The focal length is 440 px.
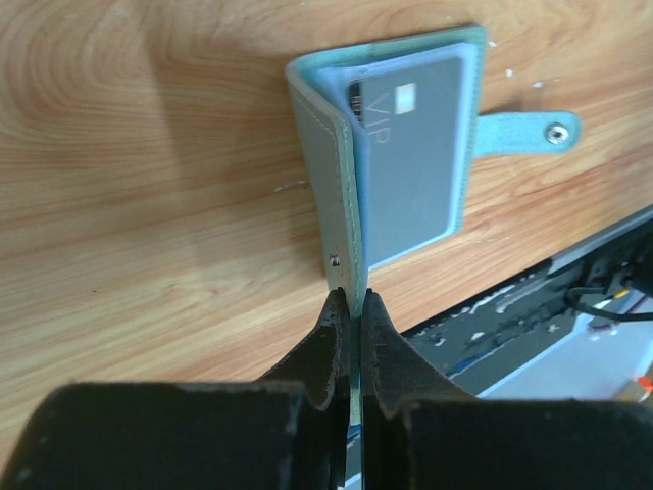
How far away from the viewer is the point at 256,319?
201 mm

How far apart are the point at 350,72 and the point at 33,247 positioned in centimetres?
11.6

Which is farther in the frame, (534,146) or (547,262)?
(547,262)

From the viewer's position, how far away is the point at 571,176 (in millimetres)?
284

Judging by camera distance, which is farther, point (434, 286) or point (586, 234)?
point (586, 234)

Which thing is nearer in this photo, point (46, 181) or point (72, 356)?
point (46, 181)

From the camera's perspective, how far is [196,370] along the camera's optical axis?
198 millimetres

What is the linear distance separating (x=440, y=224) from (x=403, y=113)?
0.068 metres

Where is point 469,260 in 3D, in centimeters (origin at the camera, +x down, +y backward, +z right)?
(1.0, -27.0, 9.0)

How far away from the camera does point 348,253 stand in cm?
11.7

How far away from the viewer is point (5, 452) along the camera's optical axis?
16.9 cm

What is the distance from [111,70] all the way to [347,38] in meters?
0.077

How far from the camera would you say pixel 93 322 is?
161 millimetres

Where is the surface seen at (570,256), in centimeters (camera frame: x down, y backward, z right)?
(1.0, -35.0, 20.3)

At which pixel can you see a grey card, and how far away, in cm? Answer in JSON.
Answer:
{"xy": [411, 153], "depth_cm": 18.5}

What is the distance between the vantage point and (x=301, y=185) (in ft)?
0.581

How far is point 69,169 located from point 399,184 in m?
0.121

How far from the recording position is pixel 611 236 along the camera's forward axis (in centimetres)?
37.3
